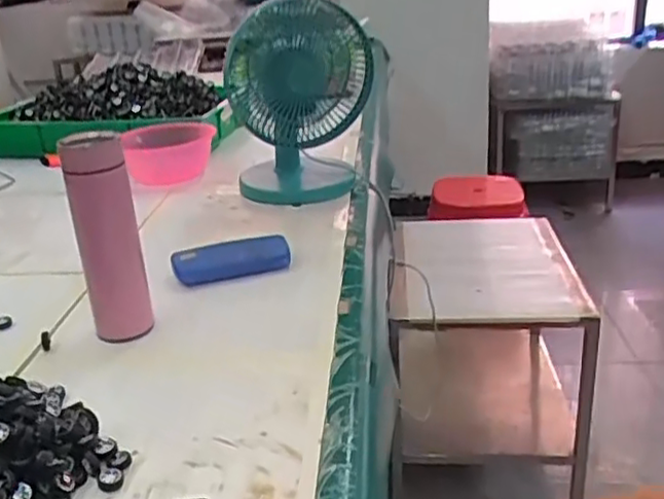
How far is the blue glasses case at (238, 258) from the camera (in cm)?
86.2
